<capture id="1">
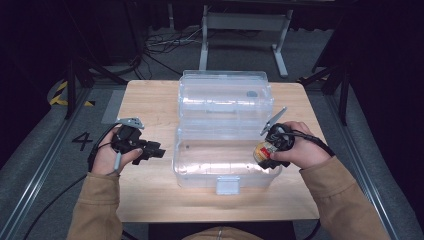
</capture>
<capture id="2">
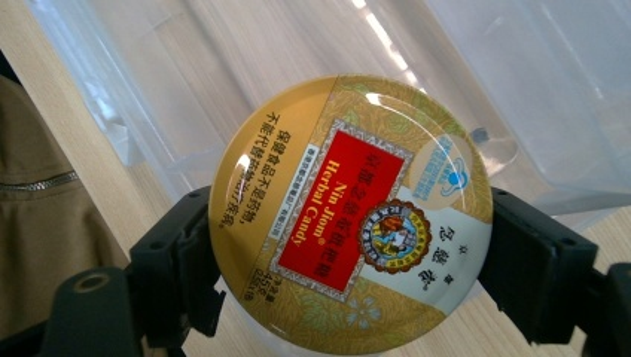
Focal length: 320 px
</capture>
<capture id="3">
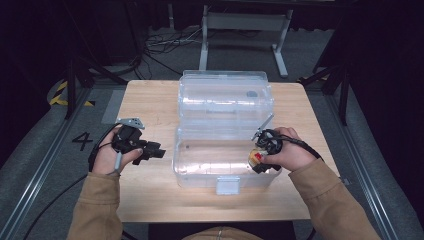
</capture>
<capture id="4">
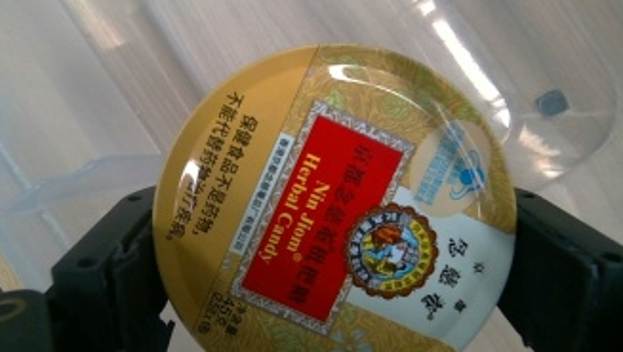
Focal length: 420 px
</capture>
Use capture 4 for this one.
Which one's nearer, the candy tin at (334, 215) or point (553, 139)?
Comparing how far the candy tin at (334, 215) and point (553, 139) are from the camera, the nearer is the candy tin at (334, 215).

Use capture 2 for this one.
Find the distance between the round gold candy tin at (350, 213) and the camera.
The camera sees the round gold candy tin at (350, 213) at a depth of 7.4 centimeters.

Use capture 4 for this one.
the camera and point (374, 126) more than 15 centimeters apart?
No

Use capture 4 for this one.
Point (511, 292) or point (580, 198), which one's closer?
Point (580, 198) and point (511, 292) differ in depth, and the closer of them is point (511, 292).

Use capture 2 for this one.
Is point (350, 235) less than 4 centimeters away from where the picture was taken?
No

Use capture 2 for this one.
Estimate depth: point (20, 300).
The camera is separated from point (20, 300) by 21.6 centimeters.

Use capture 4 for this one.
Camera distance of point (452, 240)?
Point (452, 240) appears at a camera distance of 7.4 centimeters.

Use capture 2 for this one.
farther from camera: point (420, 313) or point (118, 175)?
Between point (420, 313) and point (118, 175), the greater distance from the camera belongs to point (118, 175).

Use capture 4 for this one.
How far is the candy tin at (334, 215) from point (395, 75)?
The Euclidean distance from the candy tin at (334, 215) to point (395, 75) measures 2.6 centimeters.

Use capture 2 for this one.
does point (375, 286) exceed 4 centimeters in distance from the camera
Yes

